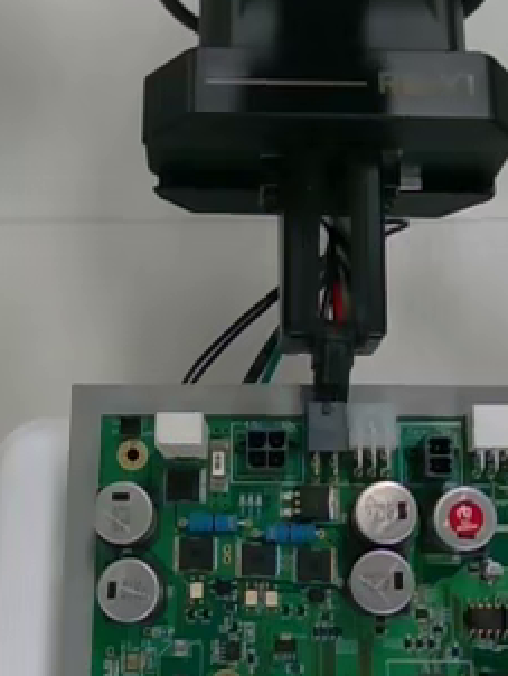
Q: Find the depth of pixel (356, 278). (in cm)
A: It's 23.8 centimeters away.
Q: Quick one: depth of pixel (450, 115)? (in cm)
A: Approximately 22.4 centimeters.
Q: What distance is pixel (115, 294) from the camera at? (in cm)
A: Close to 44.8 centimeters.
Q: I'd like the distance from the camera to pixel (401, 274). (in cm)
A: Roughly 44.7 centimeters.
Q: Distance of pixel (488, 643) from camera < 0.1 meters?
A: No
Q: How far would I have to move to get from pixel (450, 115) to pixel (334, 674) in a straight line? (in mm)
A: The distance is about 156 millimeters.
